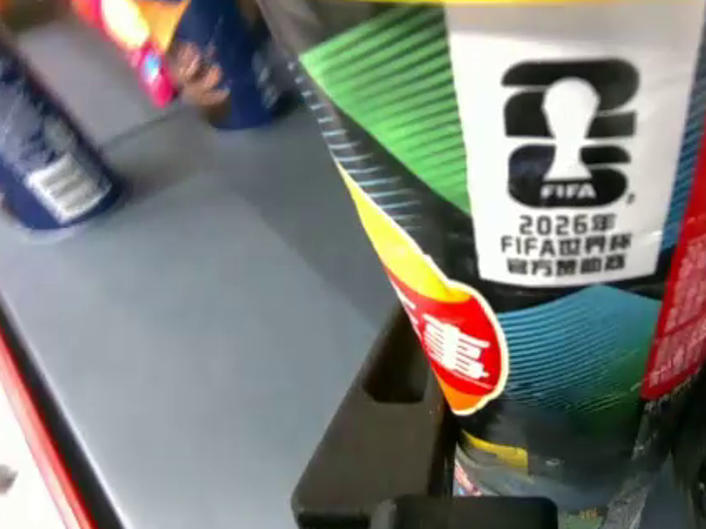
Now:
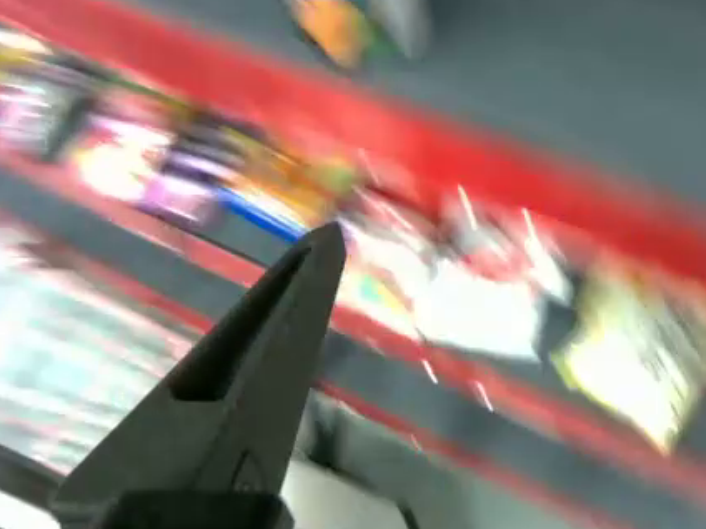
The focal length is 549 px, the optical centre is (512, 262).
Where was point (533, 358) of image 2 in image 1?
out of view
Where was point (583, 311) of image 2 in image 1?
out of view
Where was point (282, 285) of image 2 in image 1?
on the gripper
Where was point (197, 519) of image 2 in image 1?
on the gripper
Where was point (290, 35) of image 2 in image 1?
out of view
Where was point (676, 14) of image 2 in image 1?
out of view
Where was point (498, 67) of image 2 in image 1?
out of view
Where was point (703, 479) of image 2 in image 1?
out of view
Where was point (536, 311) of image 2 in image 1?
out of view
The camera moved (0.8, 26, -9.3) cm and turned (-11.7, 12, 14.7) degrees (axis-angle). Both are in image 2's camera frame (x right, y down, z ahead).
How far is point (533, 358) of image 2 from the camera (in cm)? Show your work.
In image 1: out of view, so can't triangulate
Estimated depth ≈ 64.7 cm
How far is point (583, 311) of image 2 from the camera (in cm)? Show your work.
In image 1: out of view, so can't triangulate
Estimated depth ≈ 66.6 cm
